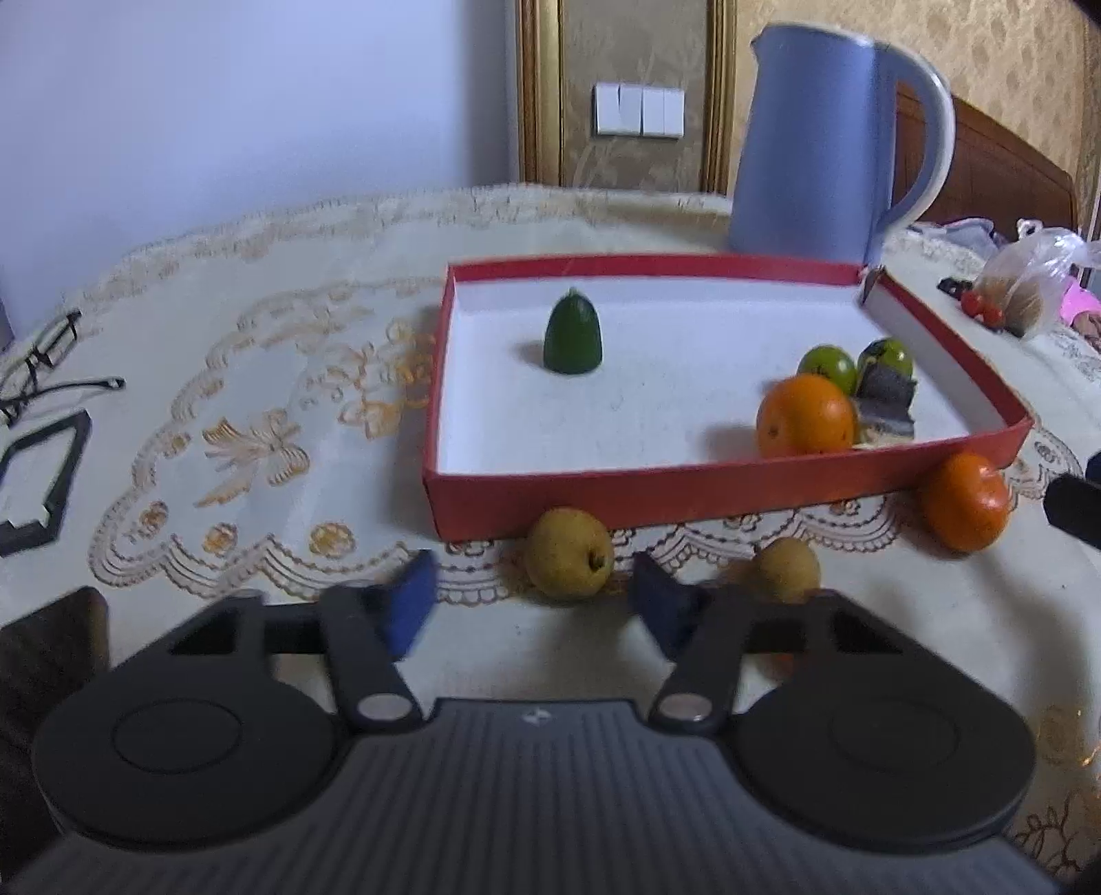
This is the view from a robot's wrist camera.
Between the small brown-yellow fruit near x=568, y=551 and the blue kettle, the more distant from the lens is the blue kettle.
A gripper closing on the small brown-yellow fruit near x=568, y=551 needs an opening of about 2.8 centimetres.
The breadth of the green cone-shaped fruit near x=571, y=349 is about 2.7 centimetres.
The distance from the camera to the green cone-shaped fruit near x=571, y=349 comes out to 25.2 centimetres.
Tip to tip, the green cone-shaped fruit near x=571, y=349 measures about 4.3 centimetres.
